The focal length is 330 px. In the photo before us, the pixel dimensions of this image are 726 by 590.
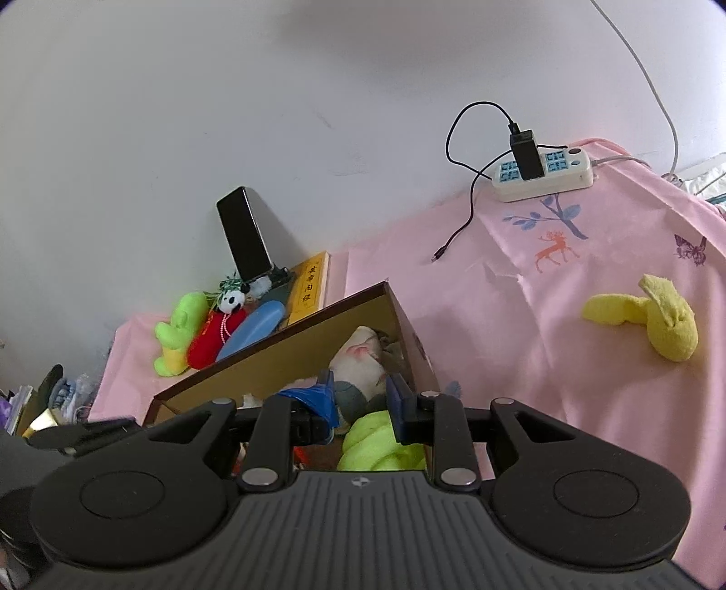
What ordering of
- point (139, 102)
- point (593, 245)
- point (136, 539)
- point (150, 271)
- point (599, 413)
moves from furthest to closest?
point (150, 271)
point (139, 102)
point (593, 245)
point (599, 413)
point (136, 539)

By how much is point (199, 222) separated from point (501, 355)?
58.4 cm

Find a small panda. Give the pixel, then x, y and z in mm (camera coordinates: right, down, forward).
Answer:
(231, 298), at (-241, 8, 590)

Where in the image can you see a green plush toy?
(178, 330)

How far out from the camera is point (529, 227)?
422 millimetres

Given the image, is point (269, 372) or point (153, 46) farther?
point (153, 46)

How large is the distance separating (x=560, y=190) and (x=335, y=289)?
0.391 meters

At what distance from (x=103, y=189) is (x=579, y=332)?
2.799 feet

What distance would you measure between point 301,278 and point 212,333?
197 millimetres

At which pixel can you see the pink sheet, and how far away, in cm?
(522, 318), 31.6 cm

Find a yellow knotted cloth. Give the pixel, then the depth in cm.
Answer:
(653, 320), 20.1 cm

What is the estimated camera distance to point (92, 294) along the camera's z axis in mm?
703

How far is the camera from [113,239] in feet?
2.020

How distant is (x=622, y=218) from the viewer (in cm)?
33.4

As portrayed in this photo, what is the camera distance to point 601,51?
1.260 feet

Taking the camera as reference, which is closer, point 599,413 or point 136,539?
point 136,539

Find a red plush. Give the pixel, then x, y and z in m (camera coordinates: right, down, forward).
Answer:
(213, 340), at (-0.272, 0.084, 0.572)

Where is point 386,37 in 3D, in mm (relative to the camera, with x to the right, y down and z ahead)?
(38, -405, 421)

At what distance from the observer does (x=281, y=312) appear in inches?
20.98

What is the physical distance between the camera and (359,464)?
168 millimetres

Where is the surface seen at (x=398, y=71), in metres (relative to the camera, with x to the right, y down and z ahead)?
(0.056, -0.358, 0.456)

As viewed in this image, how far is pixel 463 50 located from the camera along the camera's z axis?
16.84 inches
